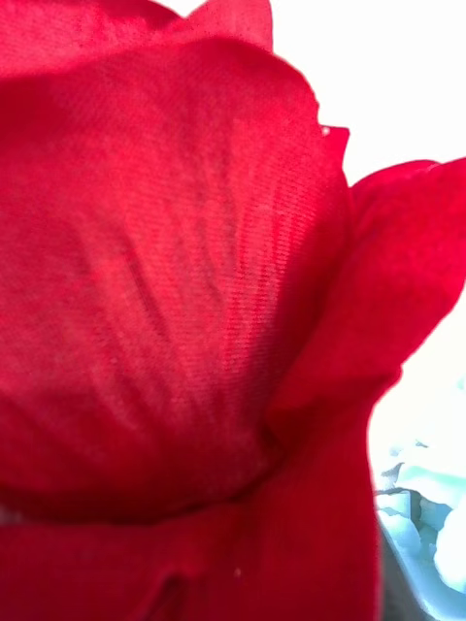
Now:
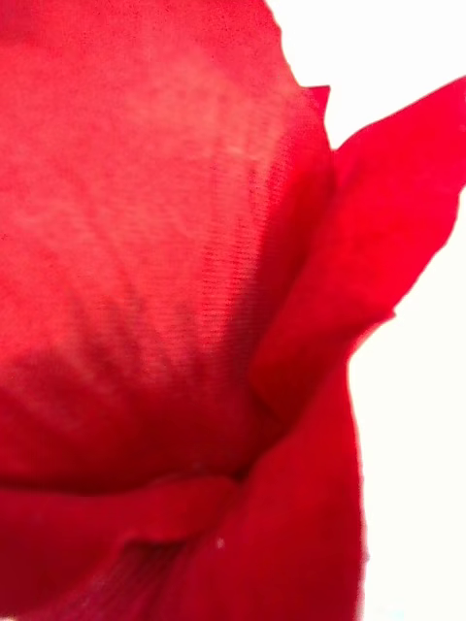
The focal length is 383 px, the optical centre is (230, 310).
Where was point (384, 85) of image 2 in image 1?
out of view
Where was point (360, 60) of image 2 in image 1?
out of view
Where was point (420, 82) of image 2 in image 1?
out of view
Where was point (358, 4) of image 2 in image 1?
out of view
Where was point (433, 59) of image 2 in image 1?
out of view
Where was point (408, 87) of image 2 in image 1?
out of view
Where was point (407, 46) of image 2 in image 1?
out of view
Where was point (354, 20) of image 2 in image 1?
out of view
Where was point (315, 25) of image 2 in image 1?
out of view
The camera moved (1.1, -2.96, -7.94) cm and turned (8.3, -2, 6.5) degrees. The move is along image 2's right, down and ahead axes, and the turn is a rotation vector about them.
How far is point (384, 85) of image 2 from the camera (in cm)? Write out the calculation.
Same point in image 1: out of view, so can't triangulate
Depth ≈ 17.1 cm
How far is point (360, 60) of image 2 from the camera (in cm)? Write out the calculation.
Same point in image 1: out of view, so can't triangulate
Depth ≈ 16.8 cm
